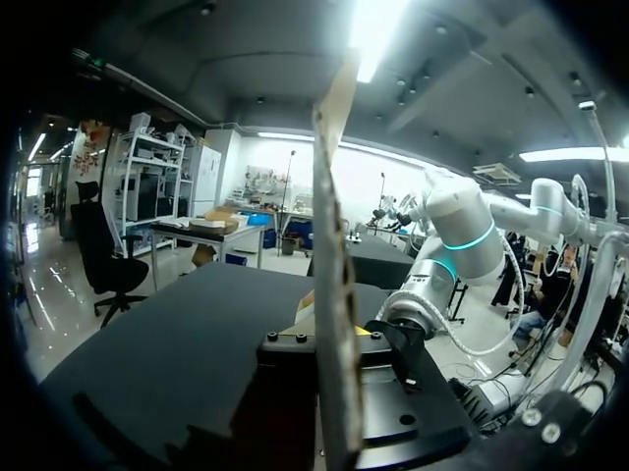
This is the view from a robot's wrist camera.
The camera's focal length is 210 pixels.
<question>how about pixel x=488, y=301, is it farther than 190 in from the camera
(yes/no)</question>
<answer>No.</answer>
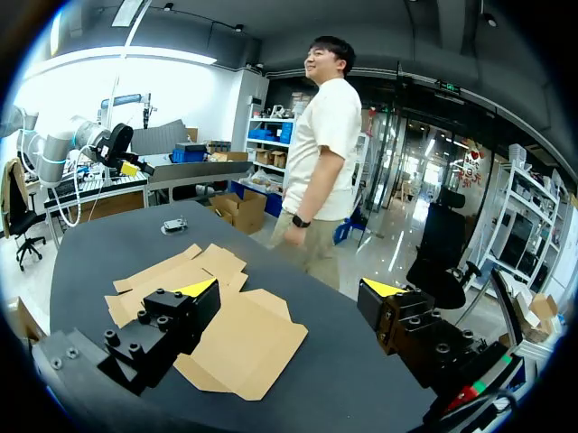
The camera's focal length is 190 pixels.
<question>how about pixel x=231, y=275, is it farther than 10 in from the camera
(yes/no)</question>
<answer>Yes.</answer>
